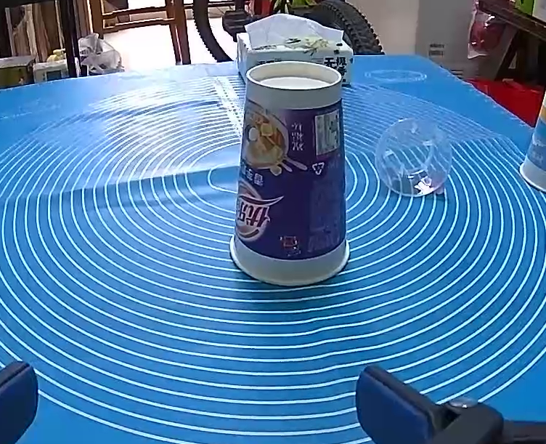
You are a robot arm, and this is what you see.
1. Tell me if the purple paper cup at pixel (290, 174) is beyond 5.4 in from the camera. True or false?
true
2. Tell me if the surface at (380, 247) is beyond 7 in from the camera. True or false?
true
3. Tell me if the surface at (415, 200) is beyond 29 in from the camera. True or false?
false
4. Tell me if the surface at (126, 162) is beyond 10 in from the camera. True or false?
true
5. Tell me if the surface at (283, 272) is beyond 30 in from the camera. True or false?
false
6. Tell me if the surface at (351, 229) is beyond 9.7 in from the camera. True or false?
true
